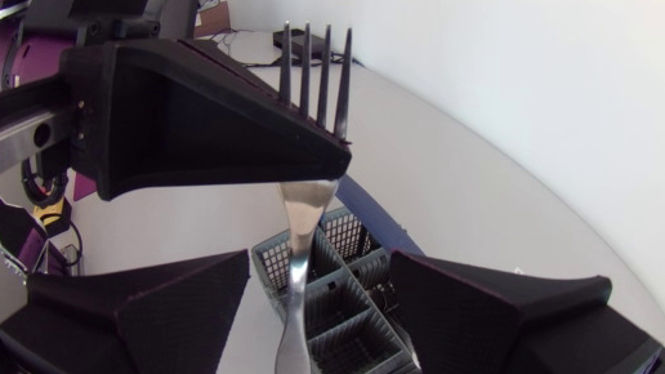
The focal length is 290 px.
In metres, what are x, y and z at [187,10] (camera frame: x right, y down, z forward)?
(-0.397, -0.486, 0.630)

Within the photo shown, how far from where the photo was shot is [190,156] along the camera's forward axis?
0.278 feet

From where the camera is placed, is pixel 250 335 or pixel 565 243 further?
pixel 565 243

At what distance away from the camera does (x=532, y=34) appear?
443 millimetres

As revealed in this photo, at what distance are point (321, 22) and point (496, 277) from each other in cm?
116.1

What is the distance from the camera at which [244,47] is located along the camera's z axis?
42.13 inches

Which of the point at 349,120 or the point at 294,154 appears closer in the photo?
the point at 294,154

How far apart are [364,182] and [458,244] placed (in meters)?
0.199

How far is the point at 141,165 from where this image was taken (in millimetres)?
79

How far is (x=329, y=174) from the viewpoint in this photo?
93 millimetres

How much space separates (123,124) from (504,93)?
706 millimetres

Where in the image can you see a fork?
(294,274)

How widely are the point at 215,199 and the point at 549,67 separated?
27.82 inches

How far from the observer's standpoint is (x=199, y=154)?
0.278 feet

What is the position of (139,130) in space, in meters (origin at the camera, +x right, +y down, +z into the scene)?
(-0.058, -0.017, 0.074)

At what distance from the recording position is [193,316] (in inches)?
2.66

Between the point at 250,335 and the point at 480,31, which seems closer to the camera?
the point at 250,335

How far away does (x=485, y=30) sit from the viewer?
53.4 cm
